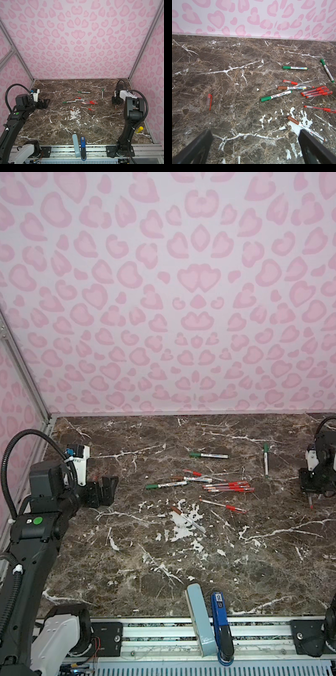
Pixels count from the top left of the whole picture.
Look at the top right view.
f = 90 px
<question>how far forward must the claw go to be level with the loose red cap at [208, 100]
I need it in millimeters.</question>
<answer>181 mm</answer>
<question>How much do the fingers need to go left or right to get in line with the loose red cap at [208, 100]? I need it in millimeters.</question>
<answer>left by 144 mm</answer>
